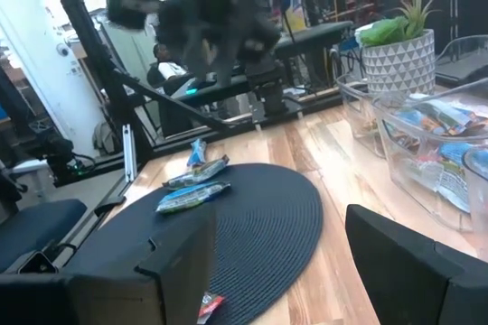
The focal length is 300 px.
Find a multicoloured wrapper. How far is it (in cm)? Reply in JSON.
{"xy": [193, 195], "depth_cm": 48.8}
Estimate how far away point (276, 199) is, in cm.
43.0
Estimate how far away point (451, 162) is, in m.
0.323
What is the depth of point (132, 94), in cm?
71.5
